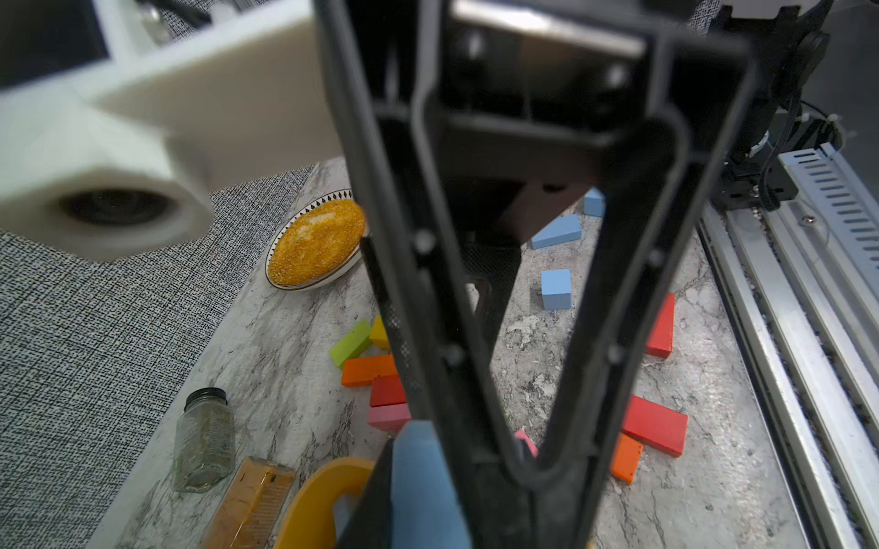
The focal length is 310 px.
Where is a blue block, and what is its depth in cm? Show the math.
Location: (554, 279)
Edge pixels: (556, 270), (556, 309)
Span in pixels = 309 - 270 = 39 px
Real span ≈ 3.9 cm
Distance = focal length · real span / span in pixels = 310 · 3.9 / 39 = 31.0 cm
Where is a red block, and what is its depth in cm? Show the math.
Location: (654, 424)
Edge pixels: (648, 445), (663, 406)
Span in pixels = √((663 - 648)² + (445 - 406)²) = 42 px
Real span ≈ 3.1 cm
Distance = focal length · real span / span in pixels = 310 · 3.1 / 42 = 22.9 cm
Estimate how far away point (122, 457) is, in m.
0.421
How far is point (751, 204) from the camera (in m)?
0.330
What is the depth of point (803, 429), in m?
0.225
